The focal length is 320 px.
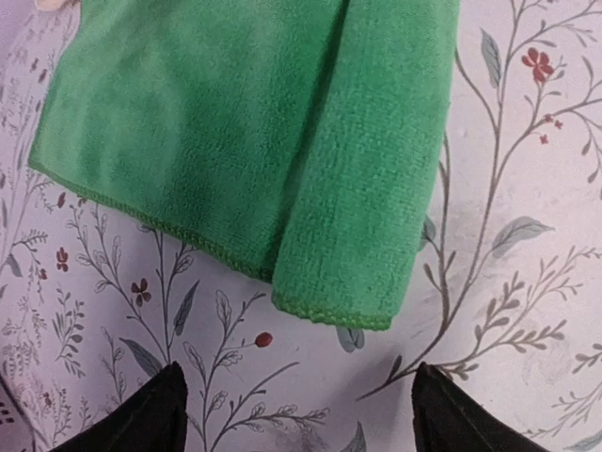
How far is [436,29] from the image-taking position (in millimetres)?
84

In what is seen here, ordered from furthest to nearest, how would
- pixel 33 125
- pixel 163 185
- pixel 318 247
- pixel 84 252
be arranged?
pixel 33 125, pixel 84 252, pixel 163 185, pixel 318 247

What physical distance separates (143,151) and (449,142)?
126mm

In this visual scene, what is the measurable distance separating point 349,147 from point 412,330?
69 millimetres

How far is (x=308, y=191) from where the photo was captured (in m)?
0.087

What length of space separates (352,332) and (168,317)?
3.34 inches

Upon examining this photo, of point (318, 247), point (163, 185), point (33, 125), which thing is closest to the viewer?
point (318, 247)

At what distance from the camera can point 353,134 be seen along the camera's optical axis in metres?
0.084

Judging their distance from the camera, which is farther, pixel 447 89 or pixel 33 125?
pixel 33 125

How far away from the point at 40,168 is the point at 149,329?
0.130 m

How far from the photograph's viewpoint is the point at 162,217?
0.399ft

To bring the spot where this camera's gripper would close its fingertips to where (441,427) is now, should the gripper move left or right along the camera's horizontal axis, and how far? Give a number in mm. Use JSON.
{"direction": "right", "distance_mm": 40}

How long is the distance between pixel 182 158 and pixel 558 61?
0.537 feet

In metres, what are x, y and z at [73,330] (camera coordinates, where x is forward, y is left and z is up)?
(0.163, 0.143, -0.069)

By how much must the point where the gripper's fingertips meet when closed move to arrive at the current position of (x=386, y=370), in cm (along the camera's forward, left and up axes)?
(1.4, -3.2, -0.4)

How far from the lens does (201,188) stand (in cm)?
11.7

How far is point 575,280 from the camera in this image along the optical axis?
0.088 m

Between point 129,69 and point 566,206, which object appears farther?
point 129,69

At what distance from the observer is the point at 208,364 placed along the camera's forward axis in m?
0.130

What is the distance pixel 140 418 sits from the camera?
6.3 cm

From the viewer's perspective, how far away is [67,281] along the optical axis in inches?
6.53

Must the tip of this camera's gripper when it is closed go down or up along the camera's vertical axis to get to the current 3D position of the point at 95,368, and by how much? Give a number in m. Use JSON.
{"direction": "down", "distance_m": 0.038}

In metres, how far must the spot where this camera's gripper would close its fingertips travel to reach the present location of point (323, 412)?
0.034

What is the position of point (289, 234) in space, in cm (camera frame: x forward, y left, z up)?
(8.8, 0.3, -0.4)

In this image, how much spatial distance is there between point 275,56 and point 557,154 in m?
0.116

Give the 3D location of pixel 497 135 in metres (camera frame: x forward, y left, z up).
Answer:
(0.101, -0.074, 0.032)

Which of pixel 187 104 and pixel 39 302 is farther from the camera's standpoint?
pixel 39 302
